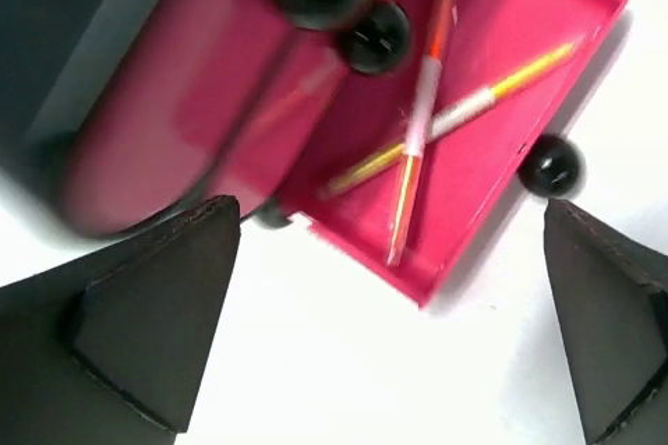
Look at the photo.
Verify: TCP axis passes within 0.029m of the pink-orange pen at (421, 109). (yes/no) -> No.
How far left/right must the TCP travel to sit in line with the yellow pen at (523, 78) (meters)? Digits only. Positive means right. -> 0.061
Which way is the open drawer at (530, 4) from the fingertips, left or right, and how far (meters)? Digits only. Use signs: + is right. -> 0.067
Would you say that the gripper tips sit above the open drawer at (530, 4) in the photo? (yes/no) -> No.
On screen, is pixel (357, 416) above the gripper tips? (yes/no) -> No.
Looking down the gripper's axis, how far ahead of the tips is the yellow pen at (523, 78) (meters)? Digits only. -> 0.116
